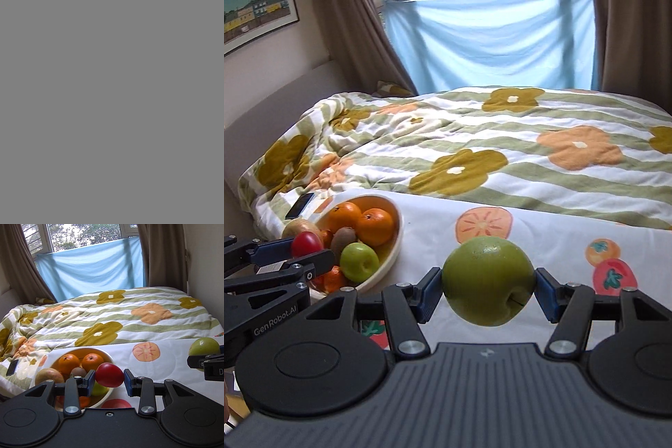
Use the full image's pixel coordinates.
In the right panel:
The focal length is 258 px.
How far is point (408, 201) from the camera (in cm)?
43.2
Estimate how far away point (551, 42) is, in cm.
120.0
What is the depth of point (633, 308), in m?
0.07
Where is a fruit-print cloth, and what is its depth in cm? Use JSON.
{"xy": [552, 235], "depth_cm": 33.9}
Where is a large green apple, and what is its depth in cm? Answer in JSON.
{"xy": [488, 281], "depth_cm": 11.7}
